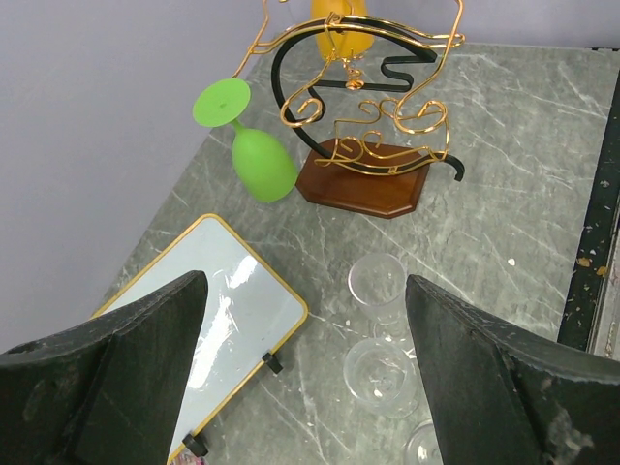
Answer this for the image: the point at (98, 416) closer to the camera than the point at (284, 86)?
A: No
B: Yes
B: Yes
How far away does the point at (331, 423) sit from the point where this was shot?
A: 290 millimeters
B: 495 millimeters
B: 495 millimeters
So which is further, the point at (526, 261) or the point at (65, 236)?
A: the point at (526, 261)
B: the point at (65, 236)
B: the point at (65, 236)
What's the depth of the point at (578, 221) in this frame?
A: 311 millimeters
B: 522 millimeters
B: 522 millimeters
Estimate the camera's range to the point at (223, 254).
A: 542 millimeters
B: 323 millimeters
A: 542 millimeters
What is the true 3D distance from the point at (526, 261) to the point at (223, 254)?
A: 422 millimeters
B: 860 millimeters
A: 422 millimeters
